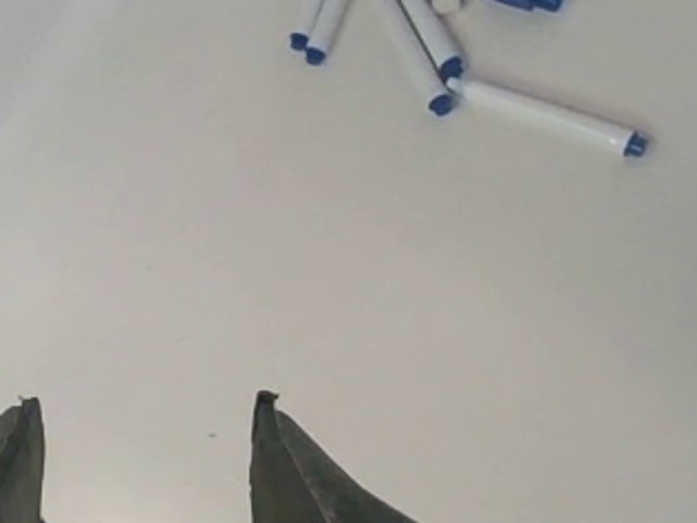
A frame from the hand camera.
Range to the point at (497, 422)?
About 373 mm.
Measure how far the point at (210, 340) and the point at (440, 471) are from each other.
About 112 mm.
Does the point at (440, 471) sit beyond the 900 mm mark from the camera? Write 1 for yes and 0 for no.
0
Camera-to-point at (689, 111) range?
About 393 mm.
